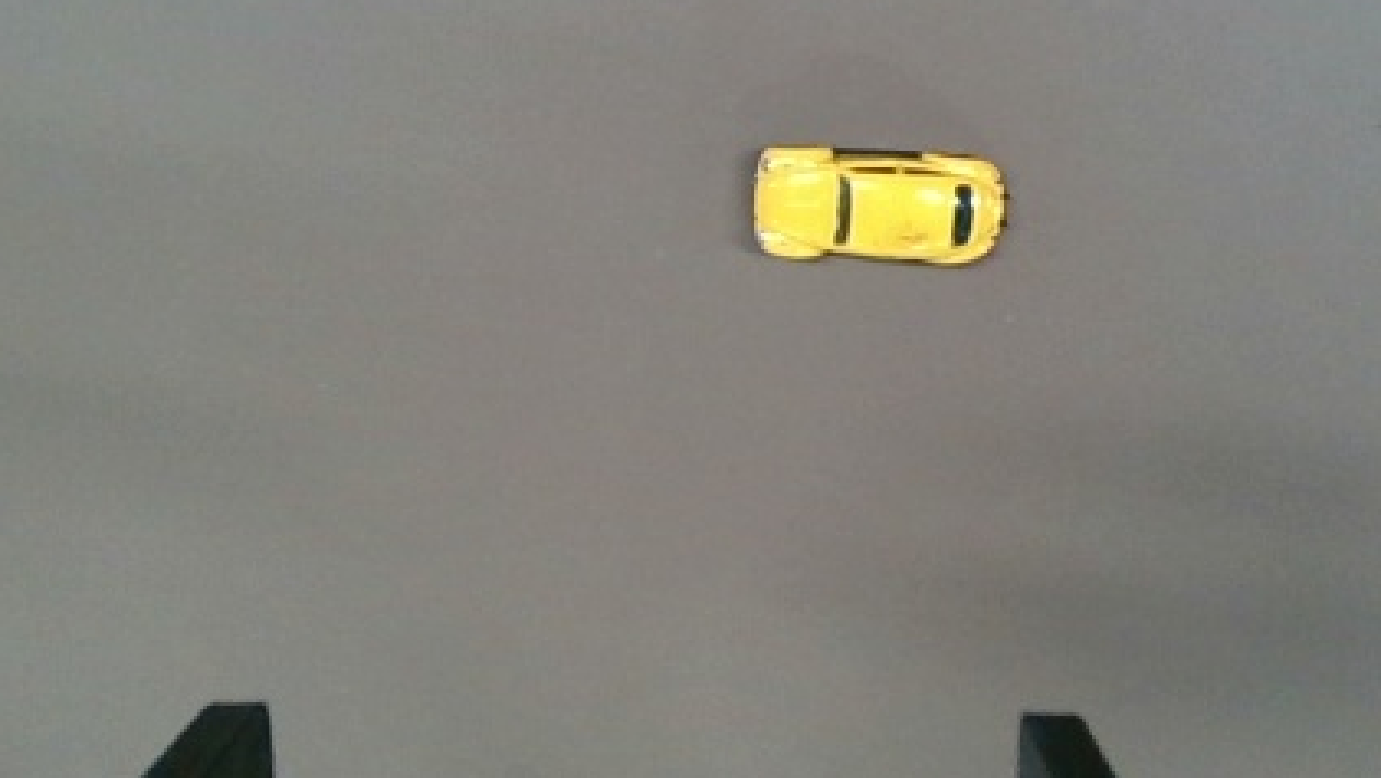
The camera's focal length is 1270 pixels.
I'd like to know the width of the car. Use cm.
Just about 4.2 centimetres.

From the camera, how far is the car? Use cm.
Roughly 52.4 centimetres.

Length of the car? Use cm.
Probably 10.6 centimetres.

